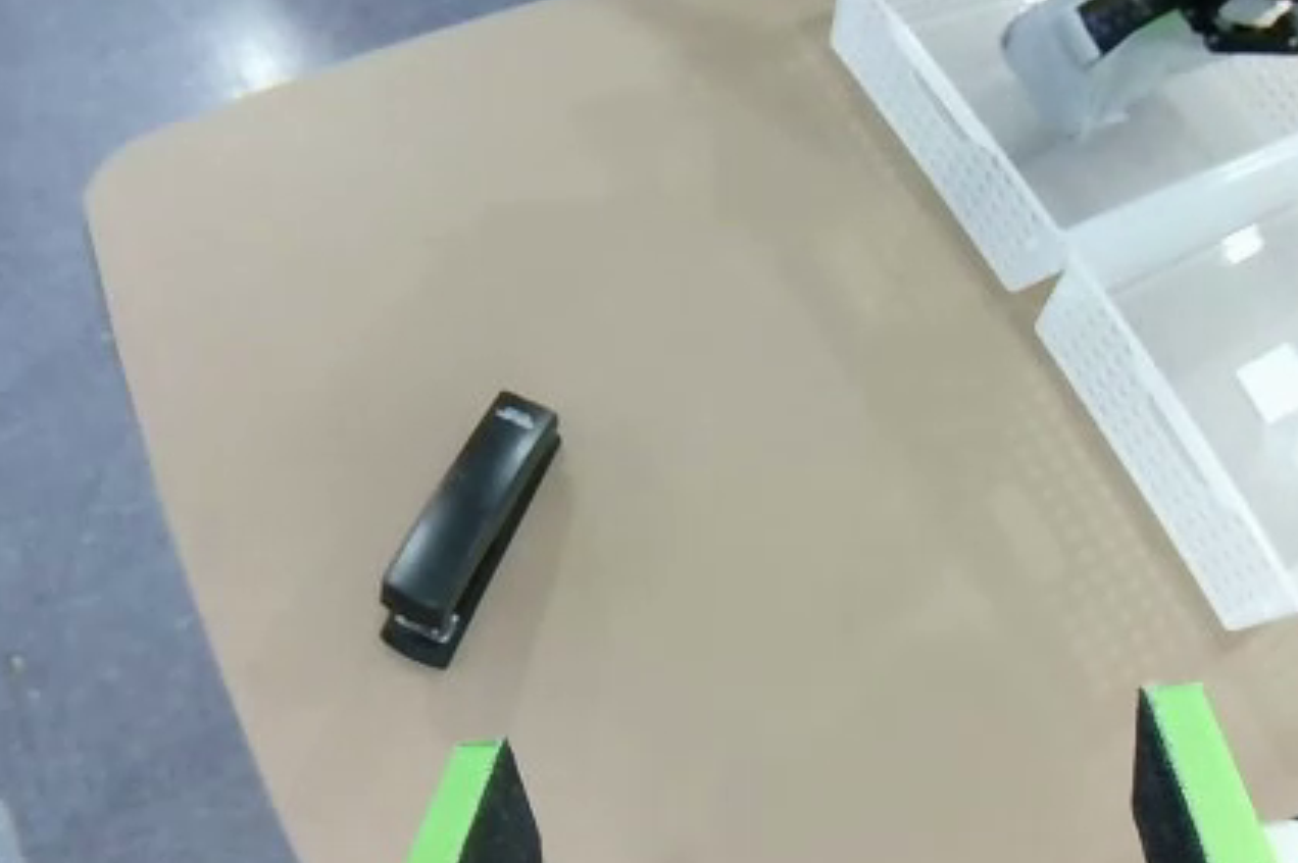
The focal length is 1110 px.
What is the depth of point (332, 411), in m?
0.50
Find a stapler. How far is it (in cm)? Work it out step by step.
Position in the image: (476, 530)
Opposite edges: (399, 653), (527, 402)
Span in the image = sqrt((527 - 399)^2 + (653 - 402)^2) = 282 px
Physical span: about 12.0 cm
Distance from the camera = focal length * physical span / span in the image = 1110 * 12.0 / 282 = 47.2 cm
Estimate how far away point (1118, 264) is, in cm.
56.7
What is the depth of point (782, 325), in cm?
55.6
